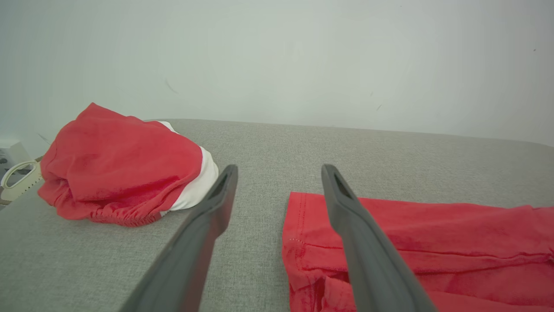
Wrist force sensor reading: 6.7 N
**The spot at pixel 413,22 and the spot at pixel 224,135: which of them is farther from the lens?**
Looks like the spot at pixel 413,22.

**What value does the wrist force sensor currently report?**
The wrist force sensor reports 6.7 N.

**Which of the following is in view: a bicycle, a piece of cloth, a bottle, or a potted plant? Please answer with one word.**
Cloth

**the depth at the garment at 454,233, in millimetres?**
Roughly 174 mm.

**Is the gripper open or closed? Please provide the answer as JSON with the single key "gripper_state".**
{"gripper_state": "open"}

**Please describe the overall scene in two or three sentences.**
Two red pieces of fabric rest on a grey surface in front of a plain, pale wall. The one on the left is bundled up and shows some white material, while the one on the right is spread out with folds and extends to the edge of the image. Two dark gripper fingers reach in from the bottom of the view, and a small part of a pale object is visible at the far left.

